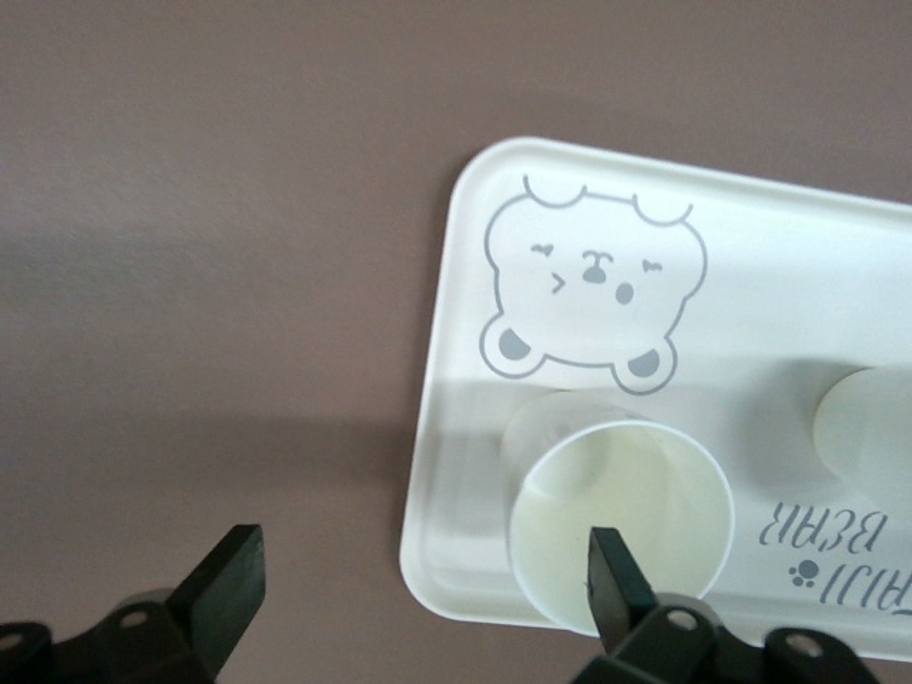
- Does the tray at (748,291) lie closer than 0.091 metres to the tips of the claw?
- nope
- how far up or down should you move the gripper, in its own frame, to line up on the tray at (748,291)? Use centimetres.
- Move the gripper 8.0 centimetres up.
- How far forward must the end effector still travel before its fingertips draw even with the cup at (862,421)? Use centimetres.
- 7.6 centimetres more.
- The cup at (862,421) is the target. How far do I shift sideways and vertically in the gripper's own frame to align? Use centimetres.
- It's 18.5 centimetres to the right and 2.4 centimetres up.
